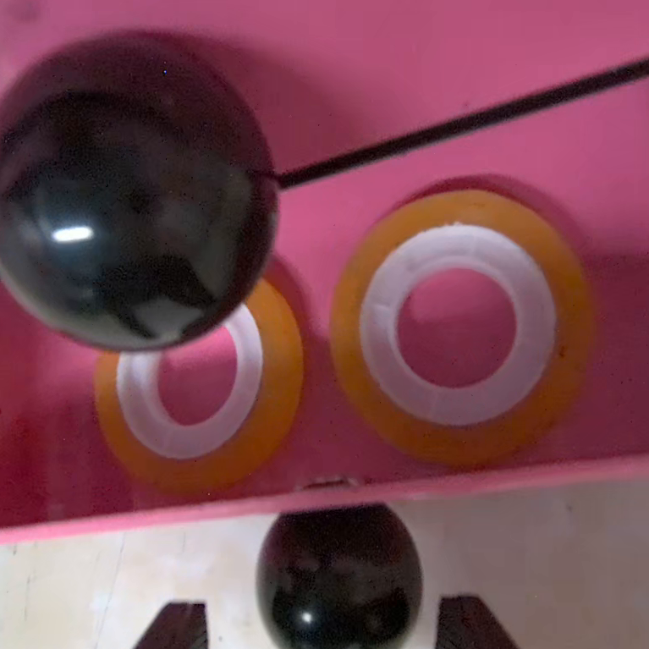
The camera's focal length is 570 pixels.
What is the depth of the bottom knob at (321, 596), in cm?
11.1
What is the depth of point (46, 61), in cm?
6.1
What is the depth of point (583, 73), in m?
0.080
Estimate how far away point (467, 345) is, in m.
0.129
